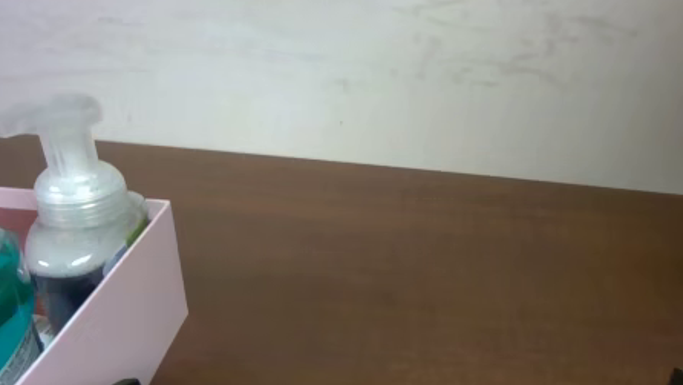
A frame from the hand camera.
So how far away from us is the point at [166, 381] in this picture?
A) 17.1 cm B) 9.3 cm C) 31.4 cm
C
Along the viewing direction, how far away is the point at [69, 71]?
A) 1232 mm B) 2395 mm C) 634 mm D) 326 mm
C
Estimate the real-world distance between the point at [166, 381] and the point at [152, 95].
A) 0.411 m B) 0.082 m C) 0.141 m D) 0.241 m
A
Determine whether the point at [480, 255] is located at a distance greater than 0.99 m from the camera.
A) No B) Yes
A
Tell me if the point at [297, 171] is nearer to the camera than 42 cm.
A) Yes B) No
B
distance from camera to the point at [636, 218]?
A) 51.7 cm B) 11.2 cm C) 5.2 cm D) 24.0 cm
A
